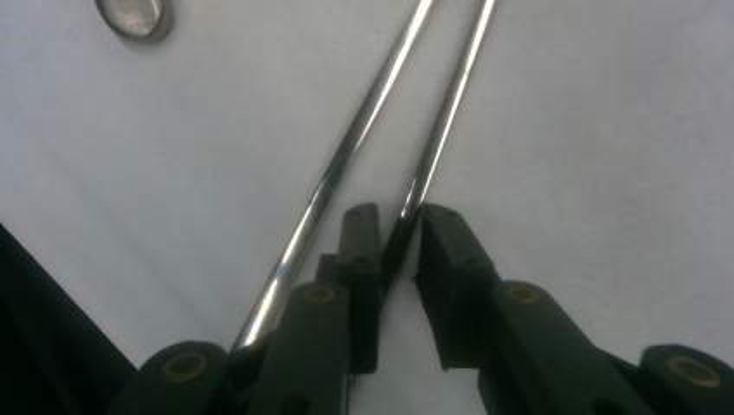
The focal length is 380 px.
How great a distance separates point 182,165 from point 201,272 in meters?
0.032

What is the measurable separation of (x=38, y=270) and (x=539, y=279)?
0.150 metres

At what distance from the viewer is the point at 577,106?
10.3 centimetres

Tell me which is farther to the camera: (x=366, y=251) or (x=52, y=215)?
(x=52, y=215)

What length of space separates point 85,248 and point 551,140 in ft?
0.455

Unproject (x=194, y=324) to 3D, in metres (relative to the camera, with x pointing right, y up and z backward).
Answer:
(-0.052, -0.036, -0.114)

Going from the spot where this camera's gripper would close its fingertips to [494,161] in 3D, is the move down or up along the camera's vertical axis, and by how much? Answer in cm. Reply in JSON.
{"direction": "up", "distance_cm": 2.0}

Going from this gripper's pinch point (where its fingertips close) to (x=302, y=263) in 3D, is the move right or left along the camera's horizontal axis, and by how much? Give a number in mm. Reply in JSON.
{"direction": "left", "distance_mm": 28}

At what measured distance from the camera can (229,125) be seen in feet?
0.347

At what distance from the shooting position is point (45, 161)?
0.107 m

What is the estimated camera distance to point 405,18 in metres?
0.101

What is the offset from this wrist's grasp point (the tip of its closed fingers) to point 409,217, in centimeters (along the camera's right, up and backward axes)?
(0.4, 0.4, 0.4)

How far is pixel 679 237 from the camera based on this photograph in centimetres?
10.8

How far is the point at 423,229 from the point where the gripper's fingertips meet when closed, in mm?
22

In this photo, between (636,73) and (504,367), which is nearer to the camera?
(504,367)

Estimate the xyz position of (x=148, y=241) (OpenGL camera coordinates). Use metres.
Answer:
(-0.064, -0.010, -0.111)

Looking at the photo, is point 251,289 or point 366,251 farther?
point 251,289

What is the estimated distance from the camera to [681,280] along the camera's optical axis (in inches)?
4.31

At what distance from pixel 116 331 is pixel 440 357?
100mm

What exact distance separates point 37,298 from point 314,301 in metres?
0.107

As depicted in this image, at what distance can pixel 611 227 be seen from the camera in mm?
108

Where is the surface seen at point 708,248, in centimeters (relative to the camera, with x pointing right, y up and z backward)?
(9.9, -1.2, -10.8)

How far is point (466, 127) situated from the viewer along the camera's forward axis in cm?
10.5

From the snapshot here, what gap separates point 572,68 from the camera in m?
0.102

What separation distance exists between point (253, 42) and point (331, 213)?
5.2 cm
